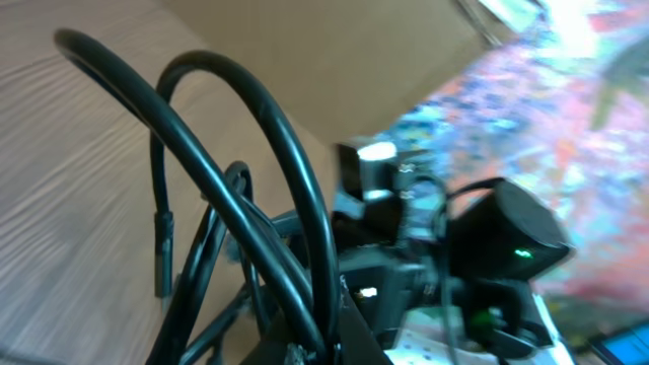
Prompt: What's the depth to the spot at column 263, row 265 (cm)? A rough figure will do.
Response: Close to 7cm.

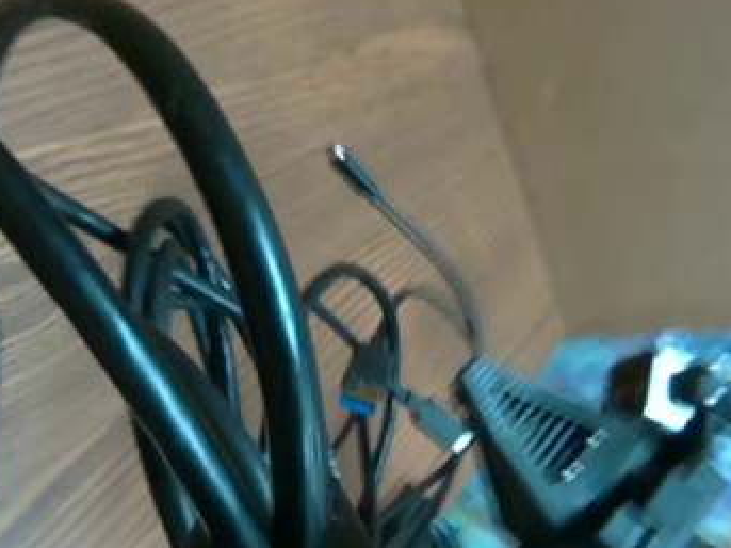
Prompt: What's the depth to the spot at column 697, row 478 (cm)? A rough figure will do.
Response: Close to 31cm.

